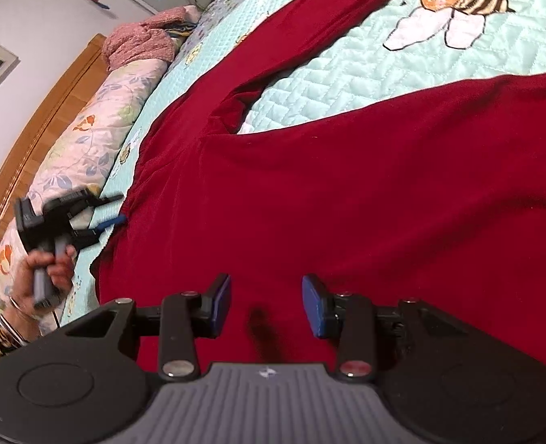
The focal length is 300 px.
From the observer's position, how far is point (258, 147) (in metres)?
0.229

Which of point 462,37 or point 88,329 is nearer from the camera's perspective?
point 88,329

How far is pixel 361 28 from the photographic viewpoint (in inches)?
8.39

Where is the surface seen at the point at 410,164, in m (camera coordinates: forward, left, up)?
(0.129, -0.065, 0.027)

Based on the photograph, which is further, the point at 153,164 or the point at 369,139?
the point at 153,164

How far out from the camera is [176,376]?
0.055 meters

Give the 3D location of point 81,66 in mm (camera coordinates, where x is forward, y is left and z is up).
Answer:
(1375, 1172, 936)

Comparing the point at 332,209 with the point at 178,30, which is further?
the point at 178,30

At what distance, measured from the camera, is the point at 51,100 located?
1.232m

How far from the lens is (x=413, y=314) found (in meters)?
0.077

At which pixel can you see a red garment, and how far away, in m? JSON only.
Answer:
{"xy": [369, 196], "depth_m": 0.142}

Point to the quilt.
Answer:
[531,53]

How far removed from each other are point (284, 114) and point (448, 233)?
0.570 ft

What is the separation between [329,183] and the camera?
165 millimetres

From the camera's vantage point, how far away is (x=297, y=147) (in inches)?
7.70

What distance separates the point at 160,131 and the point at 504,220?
50.0 cm

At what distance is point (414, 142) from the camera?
130mm

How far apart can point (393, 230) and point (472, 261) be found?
0.132ft

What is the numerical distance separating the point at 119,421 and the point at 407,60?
8.57 inches
